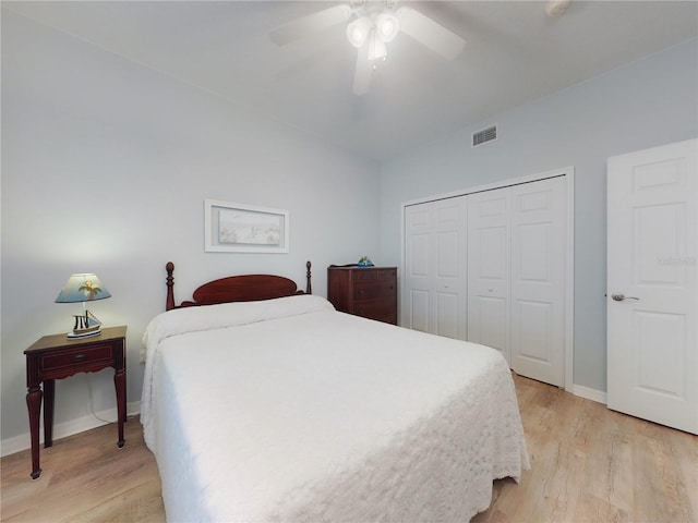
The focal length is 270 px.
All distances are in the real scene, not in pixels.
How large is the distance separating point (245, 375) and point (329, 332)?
2.45 feet

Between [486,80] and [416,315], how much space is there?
2.67 metres

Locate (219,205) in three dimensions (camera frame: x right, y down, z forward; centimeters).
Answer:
(-119, -52, 245)

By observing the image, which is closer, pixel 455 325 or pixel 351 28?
pixel 351 28

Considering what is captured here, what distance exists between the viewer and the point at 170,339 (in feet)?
5.69

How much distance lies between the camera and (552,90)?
2.40 m

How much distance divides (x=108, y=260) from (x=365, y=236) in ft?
8.99

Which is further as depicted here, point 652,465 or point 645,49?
point 645,49

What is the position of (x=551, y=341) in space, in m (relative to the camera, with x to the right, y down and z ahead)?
(1.90, 0.75, 2.49)

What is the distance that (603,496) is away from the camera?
4.33ft

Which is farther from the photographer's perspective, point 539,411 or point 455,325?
point 455,325

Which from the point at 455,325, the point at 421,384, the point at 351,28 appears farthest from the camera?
the point at 455,325

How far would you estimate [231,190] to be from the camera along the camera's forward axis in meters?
2.53

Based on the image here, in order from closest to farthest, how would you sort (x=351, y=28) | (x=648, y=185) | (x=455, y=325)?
(x=351, y=28) < (x=648, y=185) < (x=455, y=325)

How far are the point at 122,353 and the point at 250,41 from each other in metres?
2.29

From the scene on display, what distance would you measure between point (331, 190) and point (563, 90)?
2.44m

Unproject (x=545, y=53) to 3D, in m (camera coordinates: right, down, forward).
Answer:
(1.46, -1.54, 1.97)

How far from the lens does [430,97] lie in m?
2.48

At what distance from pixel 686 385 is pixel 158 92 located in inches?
176

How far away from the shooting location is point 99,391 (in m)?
1.95

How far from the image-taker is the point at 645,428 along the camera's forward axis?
1.85 meters

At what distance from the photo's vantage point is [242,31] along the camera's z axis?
5.81ft

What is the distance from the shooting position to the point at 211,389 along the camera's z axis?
3.49 feet
